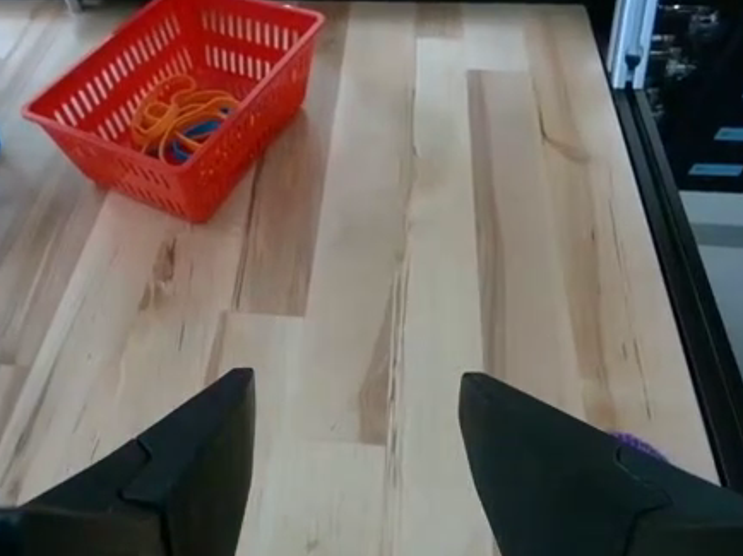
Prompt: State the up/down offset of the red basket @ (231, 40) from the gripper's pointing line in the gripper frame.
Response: 9.9 centimetres up

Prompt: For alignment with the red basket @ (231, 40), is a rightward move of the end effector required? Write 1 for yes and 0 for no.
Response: 0

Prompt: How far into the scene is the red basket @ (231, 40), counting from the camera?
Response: approximately 38.1 centimetres

